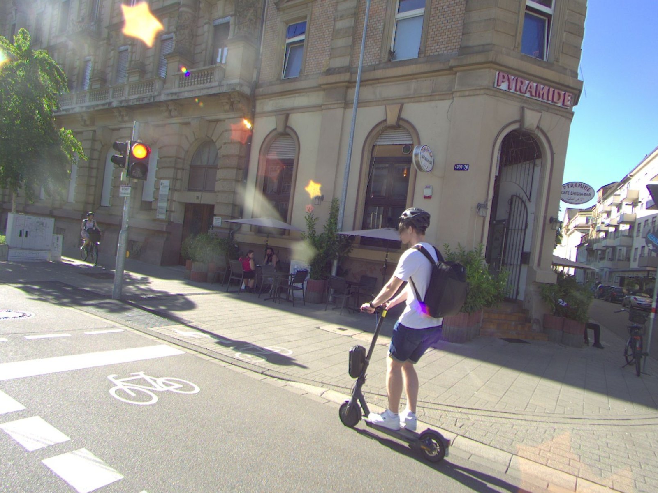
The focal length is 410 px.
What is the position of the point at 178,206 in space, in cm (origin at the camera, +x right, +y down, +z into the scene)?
(-595, -152, 1652)

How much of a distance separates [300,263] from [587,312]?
743 centimetres

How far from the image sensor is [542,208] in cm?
1012

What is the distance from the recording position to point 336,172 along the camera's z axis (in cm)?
1201

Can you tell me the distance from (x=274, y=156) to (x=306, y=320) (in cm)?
697

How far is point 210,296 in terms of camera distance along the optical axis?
1037cm

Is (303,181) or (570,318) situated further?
(303,181)

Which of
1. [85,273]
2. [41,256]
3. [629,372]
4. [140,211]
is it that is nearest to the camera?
[629,372]

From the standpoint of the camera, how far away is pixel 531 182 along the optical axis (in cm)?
1058

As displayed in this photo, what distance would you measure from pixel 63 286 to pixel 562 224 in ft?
39.7

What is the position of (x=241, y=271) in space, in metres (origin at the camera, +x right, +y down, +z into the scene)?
(-2.36, 0.65, 11.13)

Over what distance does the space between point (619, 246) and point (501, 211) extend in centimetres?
4878

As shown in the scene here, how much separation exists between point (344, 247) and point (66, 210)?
1748 centimetres

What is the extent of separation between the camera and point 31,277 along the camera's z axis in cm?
1040

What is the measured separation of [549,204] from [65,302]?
1107 cm

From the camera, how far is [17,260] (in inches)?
528

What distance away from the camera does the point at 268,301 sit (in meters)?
10.6

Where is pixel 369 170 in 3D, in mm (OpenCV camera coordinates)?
(1153, -2088, 11576)

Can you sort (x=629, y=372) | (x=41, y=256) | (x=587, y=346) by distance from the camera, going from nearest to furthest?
(x=629, y=372) < (x=587, y=346) < (x=41, y=256)

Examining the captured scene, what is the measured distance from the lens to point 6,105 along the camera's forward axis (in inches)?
524

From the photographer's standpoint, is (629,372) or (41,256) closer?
(629,372)

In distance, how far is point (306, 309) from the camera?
32.6ft
